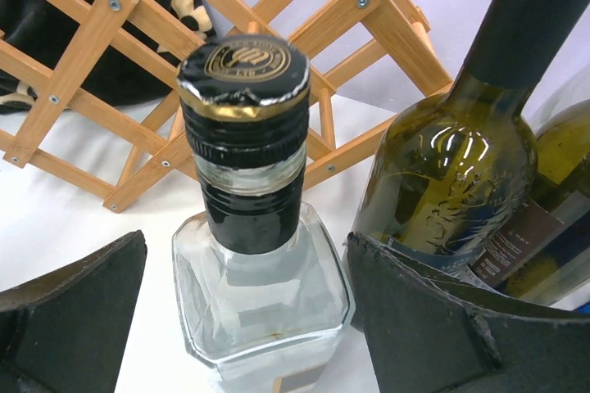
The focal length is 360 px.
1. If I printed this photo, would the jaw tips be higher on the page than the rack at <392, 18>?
no
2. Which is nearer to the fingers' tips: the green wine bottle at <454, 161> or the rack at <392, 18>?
green wine bottle
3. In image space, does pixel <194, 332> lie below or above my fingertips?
below
